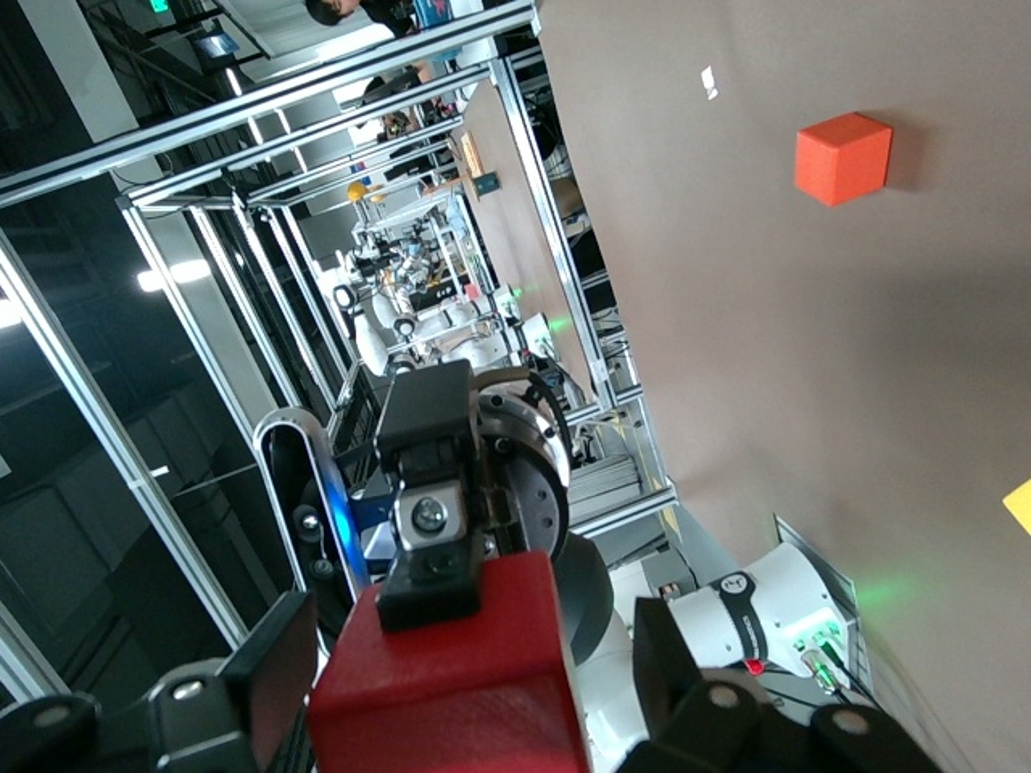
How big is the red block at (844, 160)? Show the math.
Real size ≈ 7.0 cm
Edge pixels: (844, 115), (844, 200)
Size in the image = 200 - 115 = 85 px
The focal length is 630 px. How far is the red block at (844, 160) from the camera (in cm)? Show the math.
Depth = focal length · real size / size in the image = 630 · 7.0 / 85 = 51.9 cm
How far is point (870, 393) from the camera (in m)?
0.633
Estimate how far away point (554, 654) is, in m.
0.128
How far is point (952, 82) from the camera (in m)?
0.412
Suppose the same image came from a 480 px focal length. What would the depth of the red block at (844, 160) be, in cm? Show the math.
Depth = focal length · real size / size in the image = 480 · 7.0 / 85 = 39.5 cm
